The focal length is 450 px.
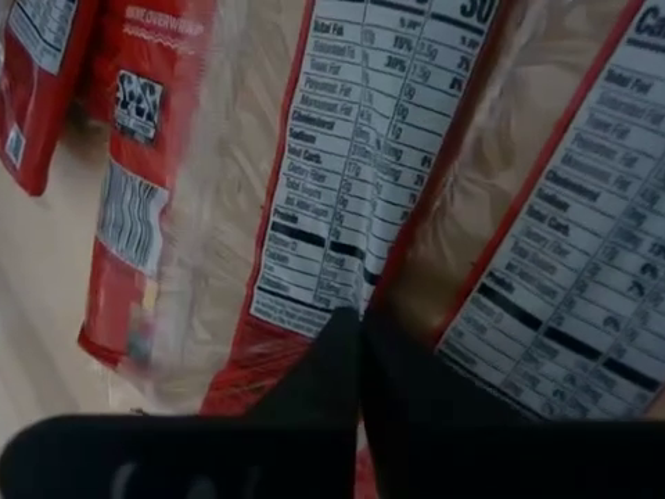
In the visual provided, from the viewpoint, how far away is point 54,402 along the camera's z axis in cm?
18.6

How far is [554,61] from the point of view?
0.280ft

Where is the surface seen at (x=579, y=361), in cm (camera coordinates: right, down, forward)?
(4.7, 2.1, 8.5)

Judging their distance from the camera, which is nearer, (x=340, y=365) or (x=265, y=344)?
(x=340, y=365)

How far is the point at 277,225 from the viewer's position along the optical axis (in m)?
0.116

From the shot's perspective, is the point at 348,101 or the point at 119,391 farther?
the point at 119,391

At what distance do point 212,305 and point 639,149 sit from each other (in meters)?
0.108

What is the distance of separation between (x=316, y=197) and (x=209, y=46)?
5.5 centimetres

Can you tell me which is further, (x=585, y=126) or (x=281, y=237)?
(x=281, y=237)

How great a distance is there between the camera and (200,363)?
134 mm

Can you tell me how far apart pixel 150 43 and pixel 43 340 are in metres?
0.136

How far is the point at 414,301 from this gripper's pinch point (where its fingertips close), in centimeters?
1.5

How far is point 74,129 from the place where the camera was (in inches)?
6.63

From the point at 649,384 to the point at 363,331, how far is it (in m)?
0.052

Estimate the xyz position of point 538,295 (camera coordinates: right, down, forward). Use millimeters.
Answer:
(40, 9, 88)

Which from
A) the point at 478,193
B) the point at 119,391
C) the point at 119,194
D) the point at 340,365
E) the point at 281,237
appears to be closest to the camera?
the point at 340,365

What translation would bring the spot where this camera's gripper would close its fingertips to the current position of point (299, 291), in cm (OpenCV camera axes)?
(-1.6, -0.9, 0.5)

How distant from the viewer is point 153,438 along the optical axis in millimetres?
34

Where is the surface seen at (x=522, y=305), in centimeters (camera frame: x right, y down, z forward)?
(3.7, 1.1, 8.9)

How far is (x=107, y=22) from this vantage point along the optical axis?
144 mm

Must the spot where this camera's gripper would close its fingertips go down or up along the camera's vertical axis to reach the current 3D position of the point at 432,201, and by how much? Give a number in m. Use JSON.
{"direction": "up", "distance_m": 0.031}

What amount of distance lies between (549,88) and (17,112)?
0.175 metres

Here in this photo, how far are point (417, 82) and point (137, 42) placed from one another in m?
0.088

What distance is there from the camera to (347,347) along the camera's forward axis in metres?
0.082

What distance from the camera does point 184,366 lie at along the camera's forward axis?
0.138m

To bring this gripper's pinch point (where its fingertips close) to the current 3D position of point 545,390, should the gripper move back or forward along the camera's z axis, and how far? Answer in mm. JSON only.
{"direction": "back", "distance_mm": 22}

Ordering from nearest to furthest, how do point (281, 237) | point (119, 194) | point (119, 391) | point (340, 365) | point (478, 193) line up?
point (340, 365), point (478, 193), point (281, 237), point (119, 194), point (119, 391)
